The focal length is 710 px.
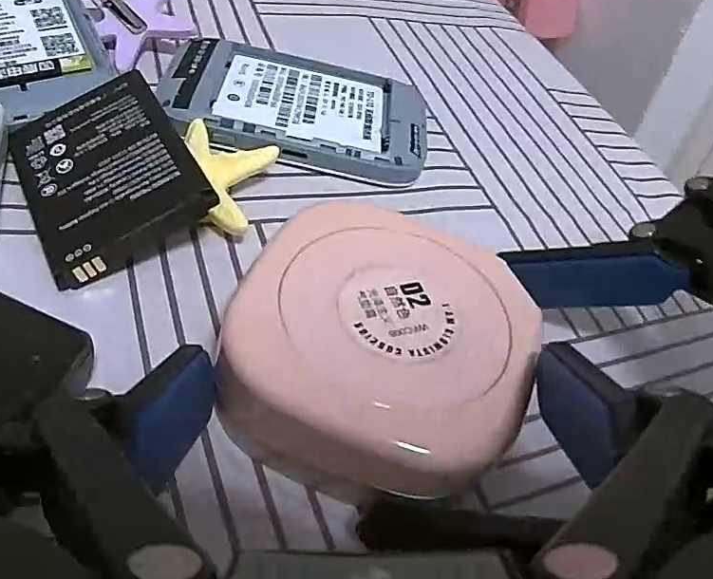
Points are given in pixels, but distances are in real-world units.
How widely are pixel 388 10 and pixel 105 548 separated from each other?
0.322 metres

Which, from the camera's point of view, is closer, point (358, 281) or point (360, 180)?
point (358, 281)

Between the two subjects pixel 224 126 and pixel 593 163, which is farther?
pixel 593 163

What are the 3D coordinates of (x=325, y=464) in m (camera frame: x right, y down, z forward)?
(-0.007, 0.038, 0.149)

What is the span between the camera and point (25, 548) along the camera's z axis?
0.197 ft

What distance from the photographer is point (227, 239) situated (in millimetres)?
205

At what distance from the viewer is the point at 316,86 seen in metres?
0.258

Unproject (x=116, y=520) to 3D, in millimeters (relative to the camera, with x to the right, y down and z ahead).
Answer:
(-25, 25, 70)

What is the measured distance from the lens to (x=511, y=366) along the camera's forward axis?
157mm

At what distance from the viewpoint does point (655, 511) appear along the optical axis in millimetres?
71

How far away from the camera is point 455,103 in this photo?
28.9cm

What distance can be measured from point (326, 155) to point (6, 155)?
10.5cm

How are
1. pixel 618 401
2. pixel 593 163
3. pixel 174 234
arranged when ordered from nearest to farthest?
pixel 618 401 < pixel 174 234 < pixel 593 163

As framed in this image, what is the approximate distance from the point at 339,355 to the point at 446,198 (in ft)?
0.358

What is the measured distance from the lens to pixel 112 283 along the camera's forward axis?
183 mm

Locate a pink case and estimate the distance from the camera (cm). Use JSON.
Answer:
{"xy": [372, 339], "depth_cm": 15.6}

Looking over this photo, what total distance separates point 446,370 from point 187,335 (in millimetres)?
68

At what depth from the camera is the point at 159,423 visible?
12.0 cm
